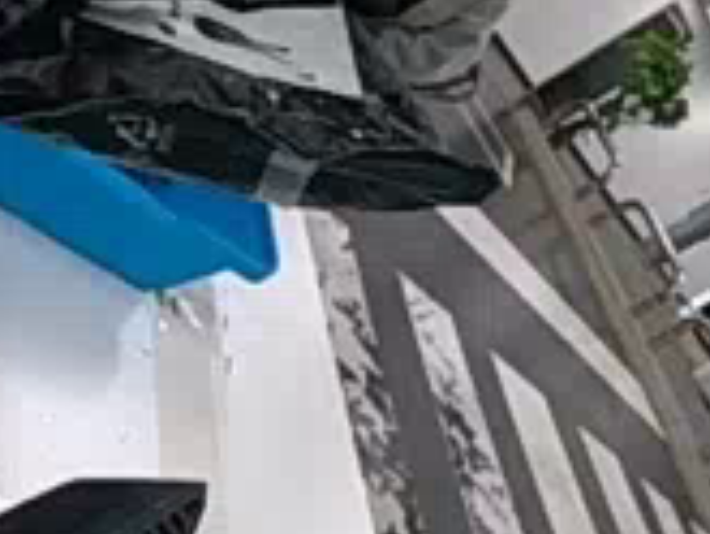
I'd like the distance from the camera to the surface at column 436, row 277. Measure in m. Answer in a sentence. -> The surface at column 436, row 277 appears at a camera distance of 3.96 m.
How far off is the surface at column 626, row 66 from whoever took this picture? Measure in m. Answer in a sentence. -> Seen from the camera, the surface at column 626, row 66 lies at a depth of 7.38 m.
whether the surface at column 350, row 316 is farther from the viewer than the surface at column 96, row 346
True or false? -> True
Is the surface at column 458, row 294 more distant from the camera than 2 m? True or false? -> True
